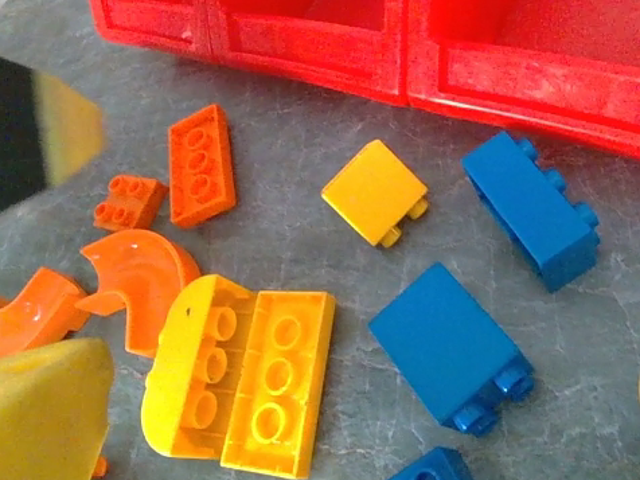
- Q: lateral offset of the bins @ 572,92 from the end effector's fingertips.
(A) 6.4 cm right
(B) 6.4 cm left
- (A)
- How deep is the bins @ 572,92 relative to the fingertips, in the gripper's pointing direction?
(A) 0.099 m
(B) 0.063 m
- (A)
